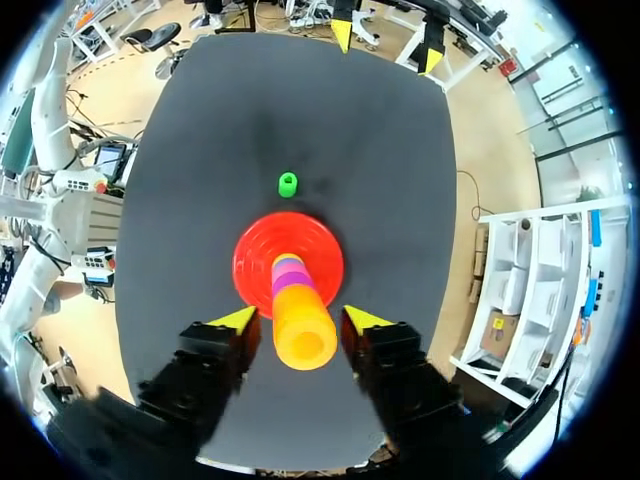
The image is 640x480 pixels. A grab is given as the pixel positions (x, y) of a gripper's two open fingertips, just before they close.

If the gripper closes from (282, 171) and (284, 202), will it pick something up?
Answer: Yes

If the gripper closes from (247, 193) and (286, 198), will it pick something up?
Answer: No

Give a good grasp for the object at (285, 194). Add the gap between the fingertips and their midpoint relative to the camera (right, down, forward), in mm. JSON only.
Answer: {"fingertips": [[273, 186], [301, 187]], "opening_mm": 43, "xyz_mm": [-30, -70, 312]}

